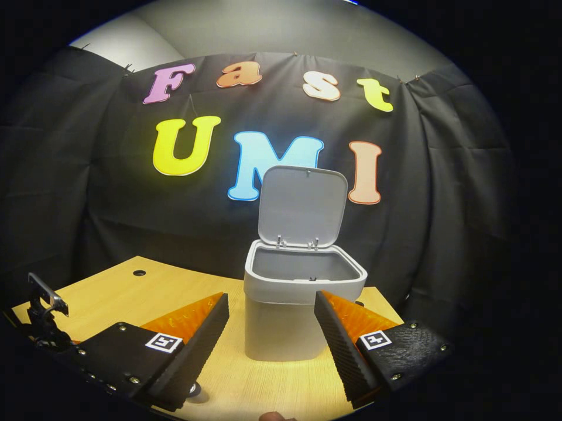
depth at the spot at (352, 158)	69.9 cm.
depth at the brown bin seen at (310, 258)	No brown bin visible.
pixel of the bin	(304, 292)
